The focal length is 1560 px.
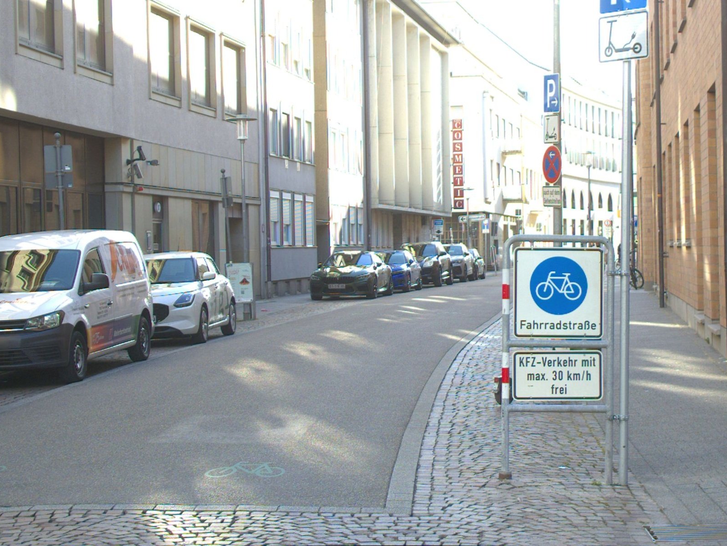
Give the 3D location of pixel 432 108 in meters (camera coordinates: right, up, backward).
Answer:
(3.22, 7.55, -72.10)

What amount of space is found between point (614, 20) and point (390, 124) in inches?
2024

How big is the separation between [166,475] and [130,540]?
2266 millimetres

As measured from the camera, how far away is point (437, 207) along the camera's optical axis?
7268 cm

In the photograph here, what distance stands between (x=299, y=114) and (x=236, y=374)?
1196 inches

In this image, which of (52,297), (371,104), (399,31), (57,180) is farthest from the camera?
(399,31)

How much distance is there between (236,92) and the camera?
4106 centimetres

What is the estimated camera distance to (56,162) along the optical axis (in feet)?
79.5

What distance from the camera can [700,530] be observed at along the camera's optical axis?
882 centimetres

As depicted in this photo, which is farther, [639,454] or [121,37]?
[121,37]

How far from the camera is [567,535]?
28.3ft

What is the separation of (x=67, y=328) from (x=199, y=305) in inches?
266

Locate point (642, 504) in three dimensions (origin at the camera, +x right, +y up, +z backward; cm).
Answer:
(173, -143, -964)

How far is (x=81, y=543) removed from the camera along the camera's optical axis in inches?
325

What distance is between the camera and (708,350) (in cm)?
2116

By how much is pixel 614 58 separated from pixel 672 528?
123 inches

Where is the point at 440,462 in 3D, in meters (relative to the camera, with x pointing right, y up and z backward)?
(0.56, -1.36, -11.22)

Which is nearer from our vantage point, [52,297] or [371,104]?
[52,297]

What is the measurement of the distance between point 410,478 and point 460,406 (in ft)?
14.7

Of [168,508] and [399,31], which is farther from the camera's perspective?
[399,31]

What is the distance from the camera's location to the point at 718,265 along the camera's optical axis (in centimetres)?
2450

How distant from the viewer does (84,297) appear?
18.4 metres

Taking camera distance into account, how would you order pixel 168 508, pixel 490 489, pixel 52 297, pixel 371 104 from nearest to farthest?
pixel 168 508, pixel 490 489, pixel 52 297, pixel 371 104
